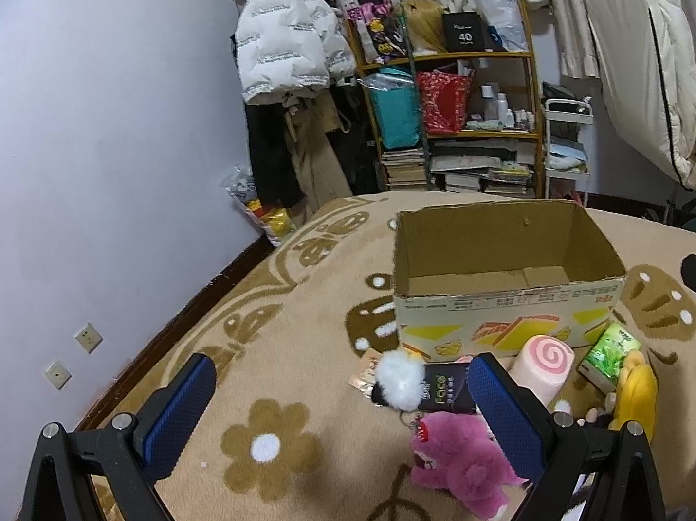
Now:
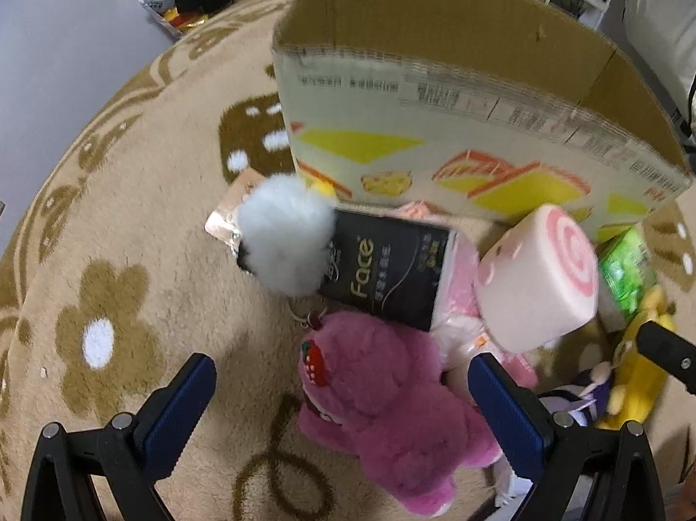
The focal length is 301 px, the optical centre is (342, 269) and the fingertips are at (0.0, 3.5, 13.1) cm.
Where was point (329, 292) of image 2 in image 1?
[424, 406]
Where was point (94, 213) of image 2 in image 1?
[259, 371]
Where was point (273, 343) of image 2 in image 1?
[394, 438]
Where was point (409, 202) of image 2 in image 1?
[462, 356]
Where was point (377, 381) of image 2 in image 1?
[454, 437]
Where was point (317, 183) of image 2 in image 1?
[413, 353]
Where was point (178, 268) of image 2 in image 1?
[332, 404]
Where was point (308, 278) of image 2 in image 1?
[413, 400]
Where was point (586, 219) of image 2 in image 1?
[570, 334]
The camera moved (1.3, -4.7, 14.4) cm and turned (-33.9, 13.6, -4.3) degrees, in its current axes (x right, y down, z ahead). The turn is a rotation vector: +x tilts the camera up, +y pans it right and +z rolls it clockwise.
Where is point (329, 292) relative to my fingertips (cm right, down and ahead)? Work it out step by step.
Same point in image 1: (424, 406)
Lens distortion: too large to triangulate
Depth by eye ≈ 14.6 cm
Right of the camera = (x − centre x) × depth ÷ focal length = (329 − 342) × 14.6 ÷ 301 = -0.6 cm
Down from the camera = (y − centre y) × depth ÷ focal length = (292 − 269) × 14.6 ÷ 301 = 1.1 cm
Offset = (right, down, depth) − fingertips = (-0.6, 1.1, 14.6) − (0.0, 3.5, 13.1) = (-0.6, -2.4, 1.5) cm
Between the fingers? no
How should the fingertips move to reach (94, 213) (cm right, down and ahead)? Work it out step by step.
Same point in image 1: (259, 371)
Lens distortion: too large to triangulate
Depth by eye ≈ 18.2 cm
Right of the camera ≈ -20.4 cm
Down from the camera ≈ -4.6 cm
Offset = (right, down, depth) − fingertips = (-20.4, -4.6, 18.2) − (0.0, 3.5, 13.1) = (-20.4, -8.1, 5.1) cm
Between the fingers? no
